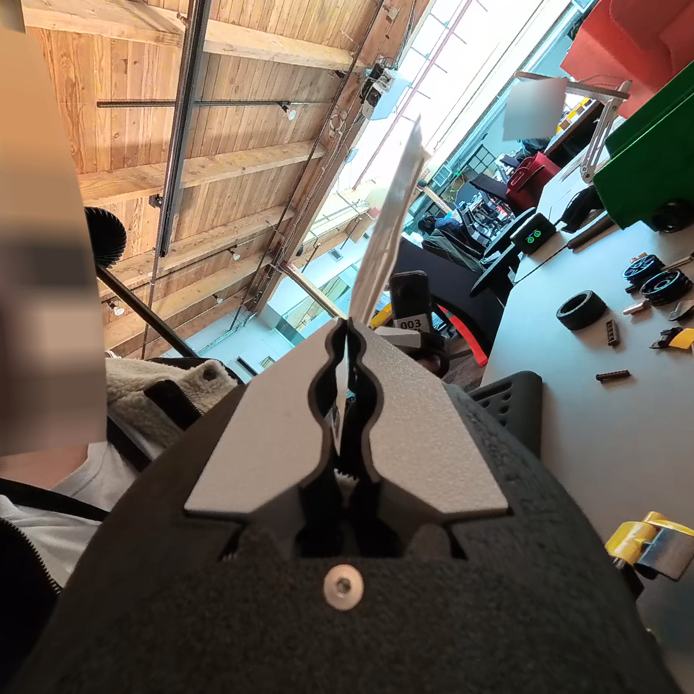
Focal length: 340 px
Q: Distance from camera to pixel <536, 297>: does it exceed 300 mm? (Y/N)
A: Y
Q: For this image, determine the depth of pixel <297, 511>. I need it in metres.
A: Looks like 0.069 m.
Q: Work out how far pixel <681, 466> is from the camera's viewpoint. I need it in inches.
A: Somewhere near 7.0 in.
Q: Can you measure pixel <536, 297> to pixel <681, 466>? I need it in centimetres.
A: approx 41.2 cm
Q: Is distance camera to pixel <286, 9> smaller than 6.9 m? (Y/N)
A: Y
